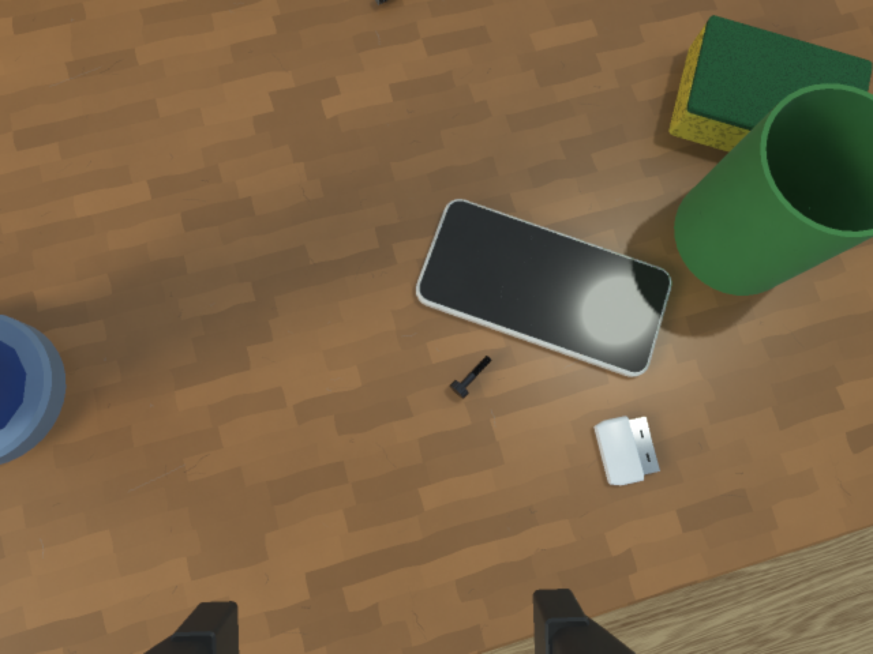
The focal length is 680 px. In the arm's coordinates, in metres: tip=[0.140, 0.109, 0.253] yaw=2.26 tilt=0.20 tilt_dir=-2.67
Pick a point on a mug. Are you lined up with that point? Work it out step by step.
Mug: pixel (810, 172)
Where the gripper would land: (397, 529)
Offset right in the picture ~ 0.259 m
Offset up in the picture ~ 0.206 m
Picture right, in the arm's axes = (cos(yaw), sin(yaw)) = (cos(2.26), sin(2.26)) = (-0.636, 0.772)
Picture up, in the arm's axes = (-sin(yaw), cos(yaw)) = (-0.772, -0.636)
Move = offset right * picture right + offset up * picture up = 0.259 * (-0.636, 0.772) + 0.206 * (-0.772, -0.636) = (-0.324, 0.069) m
Target = tip + move = (0.140, 0.109) + (-0.324, 0.069) = (-0.184, 0.178) m
Length of the move = sqrt((-0.324)**2 + 0.069**2) = 0.331 m
Lined up (within 0.02 m)? 0.331 >= 0.02, so no
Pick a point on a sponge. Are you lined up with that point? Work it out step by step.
Sponge: pixel (750, 79)
Where the gripper would land: (397, 529)
Offset right in the picture ~ 0.233 m
Offset up in the picture ~ 0.273 m
Picture right, in the arm's axes = (cos(yaw), sin(yaw)) = (cos(2.26), sin(2.26)) = (-0.636, 0.772)
Picture up, in the arm's axes = (-sin(yaw), cos(yaw)) = (-0.772, -0.636)
Move = offset right * picture right + offset up * picture up = 0.233 * (-0.636, 0.772) + 0.273 * (-0.772, -0.636) = (-0.359, 0.006) m
Target = tip + move = (0.140, 0.109) + (-0.359, 0.006) = (-0.219, 0.115) m
Length of the move = sqrt((-0.359)**2 + 0.006**2) = 0.359 m
Lined up (within 0.02 m)? 0.359 >= 0.02, so no
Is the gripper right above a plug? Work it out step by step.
Plug: pixel (626, 450)
Where the gripper would land: (397, 529)
Offset right in the picture ~ 0.139 m
Offset up in the picture ~ 0.042 m
Picture right, in the arm's axes = (cos(yaw), sin(yaw)) = (cos(2.26), sin(2.26)) = (-0.636, 0.772)
Picture up, in the arm's axes = (-sin(yaw), cos(yaw)) = (-0.772, -0.636)
Move = offset right * picture right + offset up * picture up = 0.139 * (-0.636, 0.772) + 0.042 * (-0.772, -0.636) = (-0.121, 0.081) m
Target = tip + move = (0.140, 0.109) + (-0.121, 0.081) = (0.019, 0.190) m
Length of the move = sqrt((-0.121)**2 + 0.081**2) = 0.146 m
Lined up (within 0.02 m)? 0.146 >= 0.02, so no
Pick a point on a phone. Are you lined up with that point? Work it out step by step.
Phone: pixel (544, 288)
Where the gripper would land: (397, 529)
Offset right in the picture ~ 0.096 m
Offset up in the picture ~ 0.145 m
Picture right, in the arm's axes = (cos(yaw), sin(yaw)) = (cos(2.26), sin(2.26)) = (-0.636, 0.772)
Picture up, in the arm's axes = (-sin(yaw), cos(yaw)) = (-0.772, -0.636)
Move = offset right * picture right + offset up * picture up = 0.096 * (-0.636, 0.772) + 0.145 * (-0.772, -0.636) = (-0.173, -0.018) m
Target = tip + move = (0.140, 0.109) + (-0.173, -0.018) = (-0.033, 0.091) m
Length of the move = sqrt((-0.173)**2 + (-0.018)**2) = 0.174 m
Lined up (within 0.02 m)? 0.174 >= 0.02, so no
